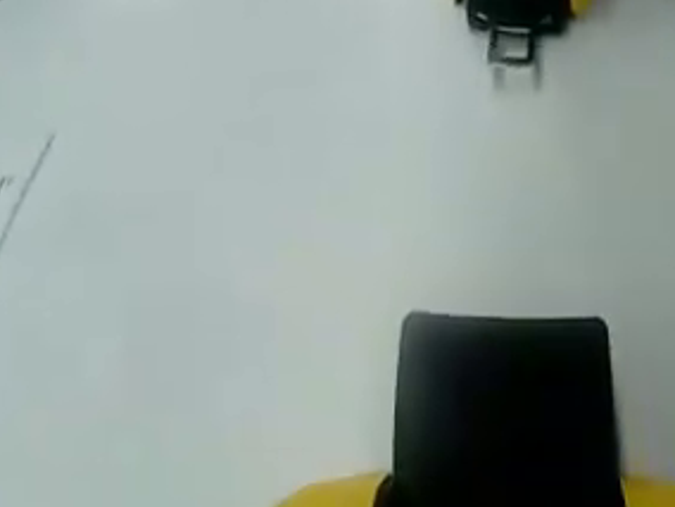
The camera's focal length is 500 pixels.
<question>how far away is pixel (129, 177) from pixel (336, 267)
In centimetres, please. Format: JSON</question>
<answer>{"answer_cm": 12.0}</answer>
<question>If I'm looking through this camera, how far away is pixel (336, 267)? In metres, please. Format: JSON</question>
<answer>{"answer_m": 0.163}</answer>
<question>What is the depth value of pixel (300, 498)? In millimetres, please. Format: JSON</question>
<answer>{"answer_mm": 97}</answer>
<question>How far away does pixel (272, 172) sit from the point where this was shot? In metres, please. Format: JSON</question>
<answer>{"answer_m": 0.195}</answer>
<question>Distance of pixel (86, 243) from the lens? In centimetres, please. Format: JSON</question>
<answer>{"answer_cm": 20.5}</answer>
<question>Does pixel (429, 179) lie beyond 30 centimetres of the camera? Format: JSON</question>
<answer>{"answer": false}</answer>
